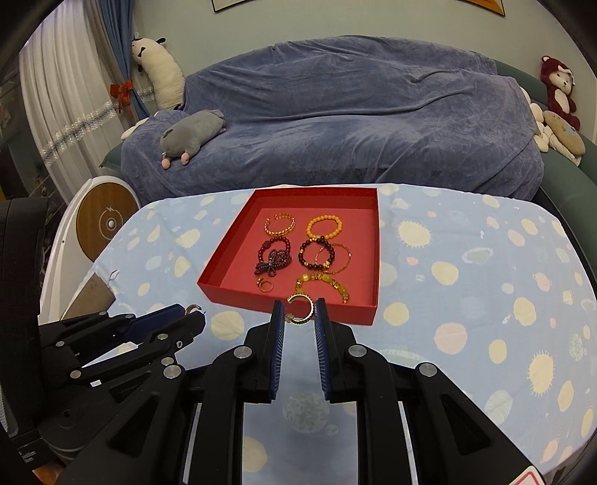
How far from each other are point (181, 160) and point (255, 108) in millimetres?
527

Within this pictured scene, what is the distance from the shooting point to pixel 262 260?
1.220ft

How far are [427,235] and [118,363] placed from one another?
0.42 metres

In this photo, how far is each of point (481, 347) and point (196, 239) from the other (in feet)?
1.73

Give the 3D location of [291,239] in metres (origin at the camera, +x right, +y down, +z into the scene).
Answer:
(-0.014, -0.020, 0.399)

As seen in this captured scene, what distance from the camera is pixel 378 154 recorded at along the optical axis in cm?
78.3

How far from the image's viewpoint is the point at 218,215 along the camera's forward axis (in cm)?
49.9

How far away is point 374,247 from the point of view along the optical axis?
35.4 centimetres

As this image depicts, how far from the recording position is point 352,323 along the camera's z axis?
0.27 metres

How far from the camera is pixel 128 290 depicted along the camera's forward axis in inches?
15.02

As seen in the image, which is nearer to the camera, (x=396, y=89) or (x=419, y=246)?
(x=419, y=246)

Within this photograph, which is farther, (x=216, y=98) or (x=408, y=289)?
(x=216, y=98)

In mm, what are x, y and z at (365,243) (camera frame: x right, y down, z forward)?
(105, -13, 363)

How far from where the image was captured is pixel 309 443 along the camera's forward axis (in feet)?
0.59

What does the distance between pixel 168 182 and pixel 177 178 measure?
0.07 meters

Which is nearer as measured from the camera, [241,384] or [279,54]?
[241,384]

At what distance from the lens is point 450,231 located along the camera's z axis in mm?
348
